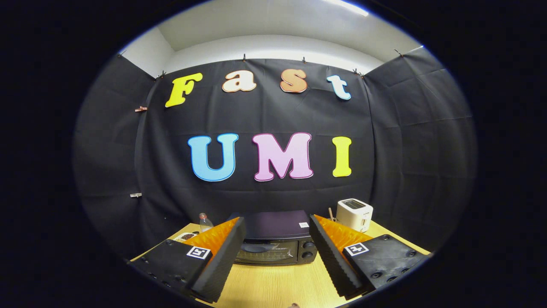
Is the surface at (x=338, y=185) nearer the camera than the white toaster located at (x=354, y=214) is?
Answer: nope
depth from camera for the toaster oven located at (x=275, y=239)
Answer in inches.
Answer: approximately 13.6 in
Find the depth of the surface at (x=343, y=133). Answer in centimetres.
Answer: approximately 89.7 cm
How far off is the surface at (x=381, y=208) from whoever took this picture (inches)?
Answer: approximately 32.4 in
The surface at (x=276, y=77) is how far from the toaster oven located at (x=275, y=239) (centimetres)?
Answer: approximately 107.6 cm
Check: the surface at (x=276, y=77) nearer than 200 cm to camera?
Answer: yep
